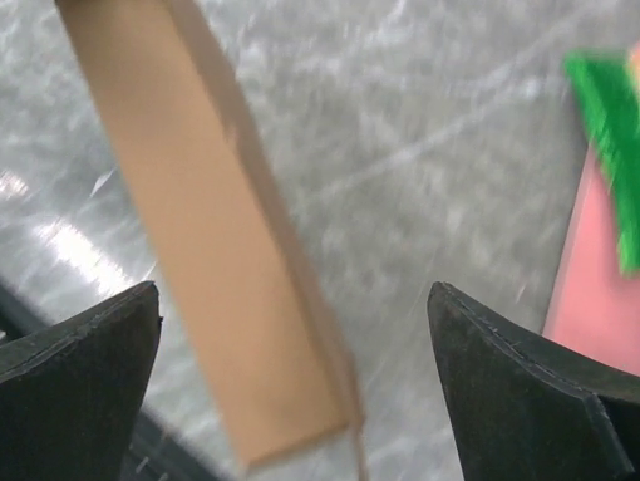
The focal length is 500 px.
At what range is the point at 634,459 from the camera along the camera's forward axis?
0.056 metres

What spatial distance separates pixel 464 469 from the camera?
4.67 inches

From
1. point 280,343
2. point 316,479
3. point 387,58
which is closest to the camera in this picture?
point 280,343

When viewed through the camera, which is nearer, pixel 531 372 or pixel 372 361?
pixel 531 372

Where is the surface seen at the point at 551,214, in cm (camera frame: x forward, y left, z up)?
(44.0, -20.5, 2.4)

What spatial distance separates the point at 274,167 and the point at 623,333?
32.0cm

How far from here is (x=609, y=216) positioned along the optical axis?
0.412 metres

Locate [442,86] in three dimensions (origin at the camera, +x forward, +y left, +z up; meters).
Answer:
(0.443, -0.110, 0.139)

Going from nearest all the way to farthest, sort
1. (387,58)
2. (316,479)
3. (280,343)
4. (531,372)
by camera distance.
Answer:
(531,372)
(280,343)
(316,479)
(387,58)

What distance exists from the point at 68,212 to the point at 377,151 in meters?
0.272

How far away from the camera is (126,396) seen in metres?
0.122

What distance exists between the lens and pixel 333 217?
16.86 inches

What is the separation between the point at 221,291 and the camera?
231mm

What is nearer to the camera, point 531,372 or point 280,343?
point 531,372

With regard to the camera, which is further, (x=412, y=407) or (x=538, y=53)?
(x=538, y=53)

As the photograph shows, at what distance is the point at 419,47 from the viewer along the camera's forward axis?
1.459 feet

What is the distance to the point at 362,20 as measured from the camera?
1.455ft

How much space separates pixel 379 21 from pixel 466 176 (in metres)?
0.160

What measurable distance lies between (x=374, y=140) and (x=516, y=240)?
0.501ft

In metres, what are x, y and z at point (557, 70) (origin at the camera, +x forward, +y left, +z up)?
(0.451, -0.218, 0.155)

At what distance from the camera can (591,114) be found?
401mm

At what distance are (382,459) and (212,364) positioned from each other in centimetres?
24.4

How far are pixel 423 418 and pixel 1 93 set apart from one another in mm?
460
